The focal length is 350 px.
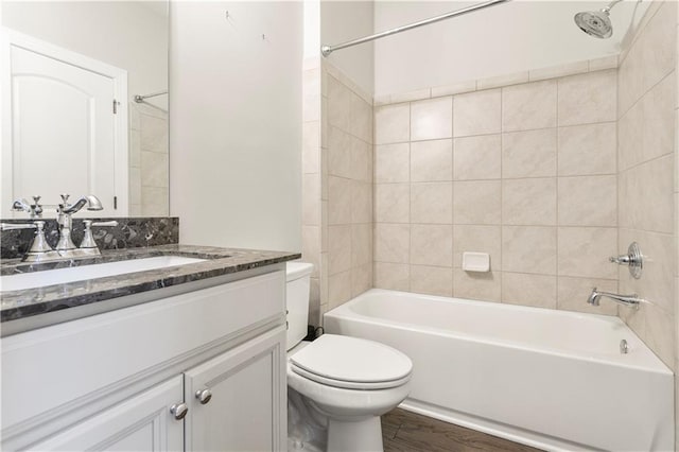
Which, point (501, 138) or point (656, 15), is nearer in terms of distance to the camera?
point (656, 15)

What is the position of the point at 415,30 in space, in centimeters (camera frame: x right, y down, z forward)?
(53, -137, 242)

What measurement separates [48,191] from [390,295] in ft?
6.39

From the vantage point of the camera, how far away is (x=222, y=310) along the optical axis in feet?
2.83

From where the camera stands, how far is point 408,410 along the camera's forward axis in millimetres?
1791

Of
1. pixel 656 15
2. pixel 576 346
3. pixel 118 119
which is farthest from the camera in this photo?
pixel 576 346

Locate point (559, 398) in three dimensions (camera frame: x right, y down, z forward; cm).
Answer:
(93, 73, 146)

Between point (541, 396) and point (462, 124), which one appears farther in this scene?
point (462, 124)

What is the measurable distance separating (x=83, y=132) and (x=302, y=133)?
40.9 inches

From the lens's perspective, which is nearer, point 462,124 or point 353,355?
point 353,355

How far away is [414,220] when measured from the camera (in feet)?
7.97

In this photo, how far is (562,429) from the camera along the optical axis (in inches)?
57.4

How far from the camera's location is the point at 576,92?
6.51ft

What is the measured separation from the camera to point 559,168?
2031 mm

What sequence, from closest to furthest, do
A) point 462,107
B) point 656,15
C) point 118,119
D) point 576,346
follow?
point 118,119 → point 656,15 → point 576,346 → point 462,107

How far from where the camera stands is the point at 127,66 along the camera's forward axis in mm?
1229

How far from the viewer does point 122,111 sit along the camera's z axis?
1.22 metres

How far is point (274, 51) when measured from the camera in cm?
181

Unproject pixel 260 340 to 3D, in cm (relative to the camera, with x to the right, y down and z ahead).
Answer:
(-23, 33, 99)

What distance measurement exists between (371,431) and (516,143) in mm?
1804

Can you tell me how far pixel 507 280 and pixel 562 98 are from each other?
3.71ft

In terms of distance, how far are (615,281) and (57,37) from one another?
8.87 feet

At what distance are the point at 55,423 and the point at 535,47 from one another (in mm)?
2664
